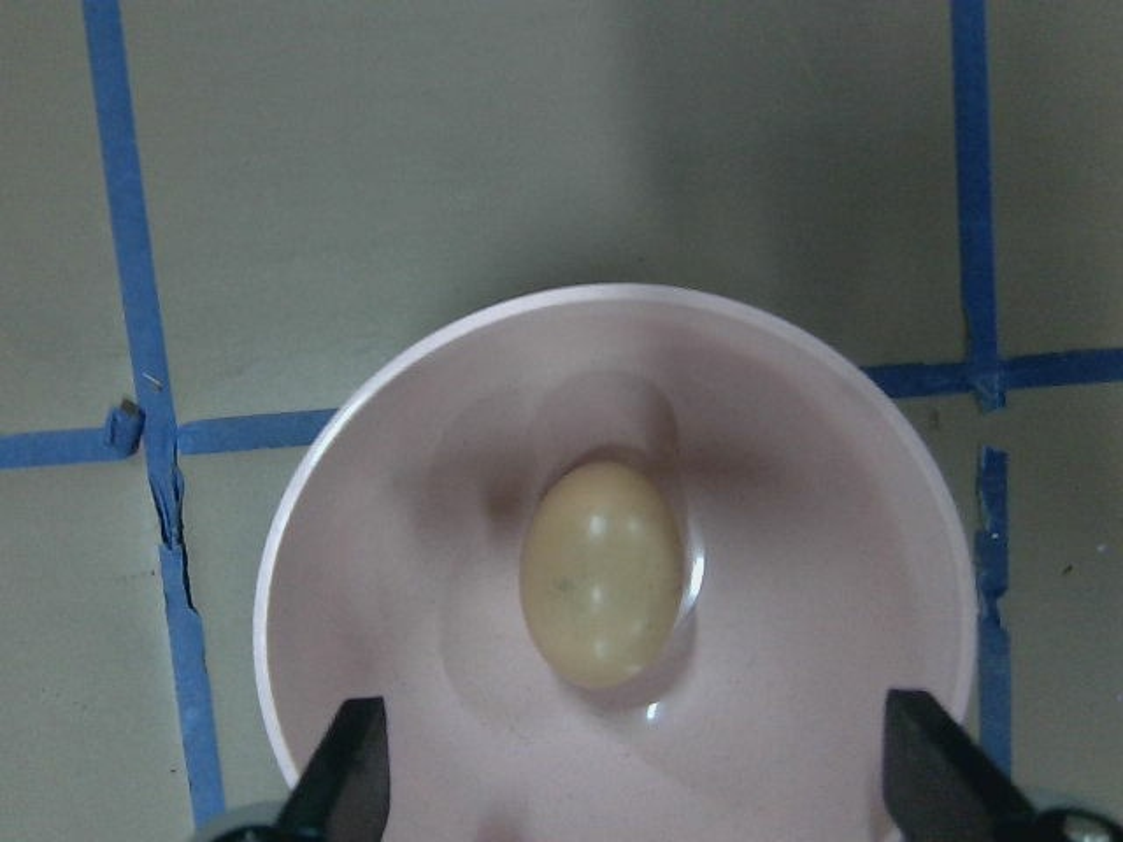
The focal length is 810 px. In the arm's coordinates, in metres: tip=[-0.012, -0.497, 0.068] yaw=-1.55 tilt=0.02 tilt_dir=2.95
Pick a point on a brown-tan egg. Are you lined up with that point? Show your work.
Brown-tan egg: at (600, 570)
Going straight down, the gripper lands at: (617, 638)
Offset right in the picture ~ -0.004 m
Offset up in the picture ~ 0.016 m
Picture right, in the arm's axes = (cos(yaw), sin(yaw)) = (cos(-1.55), sin(-1.55)) = (0.021, -1.000)
Picture up, in the arm's axes = (-sin(yaw), cos(yaw)) = (1.000, 0.021)
Move = offset right * picture right + offset up * picture up = -0.004 * (0.021, -1.000) + 0.016 * (1.000, 0.021) = (0.016, 0.004) m
Target = tip + move = (-0.012, -0.497) + (0.016, 0.004) = (0.004, -0.493) m
Distance to move = sqrt(0.016**2 + 0.004**2) = 0.016 m
Lined up (within 0.02 m)? 0.016 < 0.02, so yes
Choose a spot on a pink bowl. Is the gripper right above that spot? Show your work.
Pink bowl: at (827, 525)
Going straight down, the gripper lands at: (617, 638)
Offset right in the picture ~ 0.055 m
Offset up in the picture ~ 0.025 m
Picture right, in the arm's axes = (cos(yaw), sin(yaw)) = (cos(-1.55), sin(-1.55)) = (0.021, -1.000)
Picture up, in the arm's axes = (-sin(yaw), cos(yaw)) = (1.000, 0.021)
Move = offset right * picture right + offset up * picture up = 0.055 * (0.021, -1.000) + 0.025 * (1.000, 0.021) = (0.026, -0.054) m
Target = tip + move = (-0.012, -0.497) + (0.026, -0.054) = (0.014, -0.551) m
Distance to move = sqrt(0.026**2 + (-0.054)**2) = 0.060 m
Lined up (within 0.02 m)? 0.060 >= 0.02, so no
